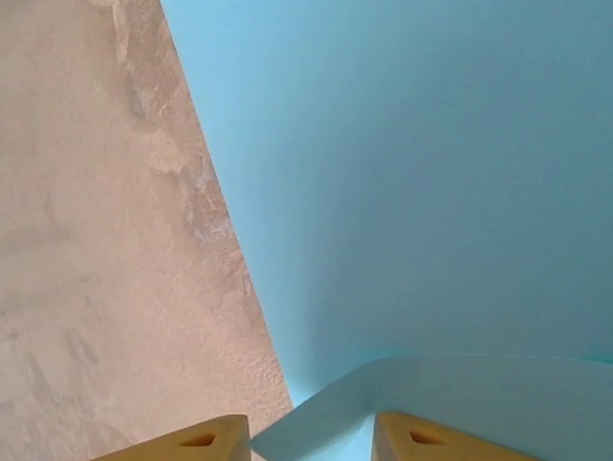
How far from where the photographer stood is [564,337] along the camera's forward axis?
63 millimetres

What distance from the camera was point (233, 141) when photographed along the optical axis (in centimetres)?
9.9

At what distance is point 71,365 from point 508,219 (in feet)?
0.685

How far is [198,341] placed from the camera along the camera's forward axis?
0.431 ft

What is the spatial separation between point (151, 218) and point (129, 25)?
45 mm

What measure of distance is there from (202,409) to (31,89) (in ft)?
0.369

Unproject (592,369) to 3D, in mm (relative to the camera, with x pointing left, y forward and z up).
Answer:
(-35, 60, -17)

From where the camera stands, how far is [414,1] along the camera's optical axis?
2.60 inches

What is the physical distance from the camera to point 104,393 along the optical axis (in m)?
0.198

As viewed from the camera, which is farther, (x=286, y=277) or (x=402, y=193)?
(x=286, y=277)

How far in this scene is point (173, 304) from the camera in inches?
5.33

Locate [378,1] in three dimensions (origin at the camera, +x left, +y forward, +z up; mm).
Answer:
(-10, 70, 31)

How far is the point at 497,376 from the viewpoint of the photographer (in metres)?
0.069

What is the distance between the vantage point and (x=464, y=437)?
78 mm

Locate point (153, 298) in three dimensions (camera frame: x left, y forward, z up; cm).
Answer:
(4.3, 14.3, -1.9)

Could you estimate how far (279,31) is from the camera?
0.273ft

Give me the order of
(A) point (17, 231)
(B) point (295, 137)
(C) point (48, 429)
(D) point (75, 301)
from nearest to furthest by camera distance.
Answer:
(B) point (295, 137) → (D) point (75, 301) → (A) point (17, 231) → (C) point (48, 429)

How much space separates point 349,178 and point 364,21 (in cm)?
2.3

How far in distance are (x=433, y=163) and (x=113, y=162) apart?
0.097m

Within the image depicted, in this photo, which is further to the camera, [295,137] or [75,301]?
[75,301]

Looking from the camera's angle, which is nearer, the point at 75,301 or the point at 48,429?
the point at 75,301

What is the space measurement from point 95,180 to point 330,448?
102 millimetres

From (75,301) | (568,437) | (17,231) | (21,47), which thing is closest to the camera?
(568,437)
